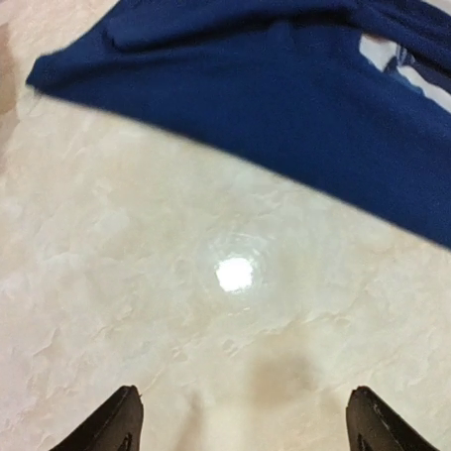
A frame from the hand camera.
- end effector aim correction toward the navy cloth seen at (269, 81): right 1.7cm, up 9.1cm
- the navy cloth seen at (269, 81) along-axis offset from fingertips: 18.2cm
